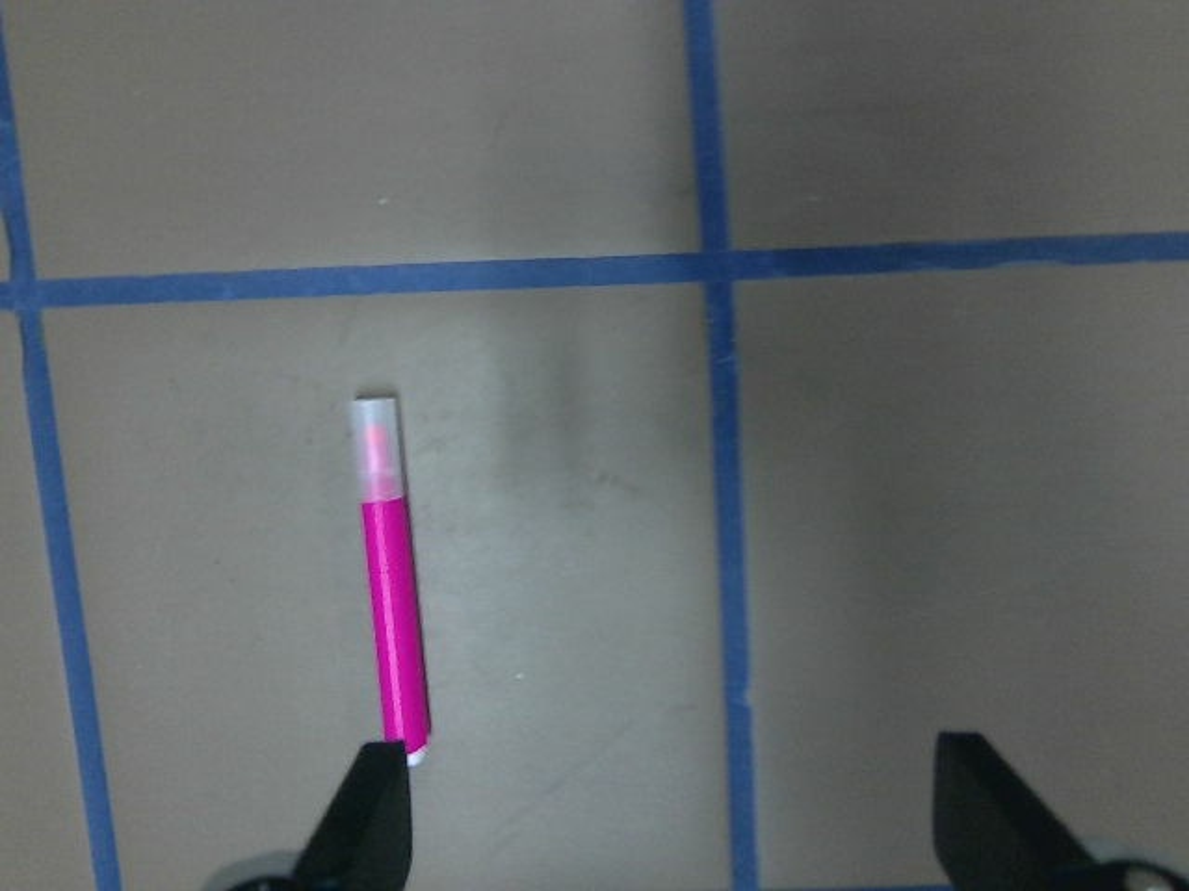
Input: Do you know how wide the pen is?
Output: I'd put it at 16mm.
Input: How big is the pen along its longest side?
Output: Approximately 132mm.
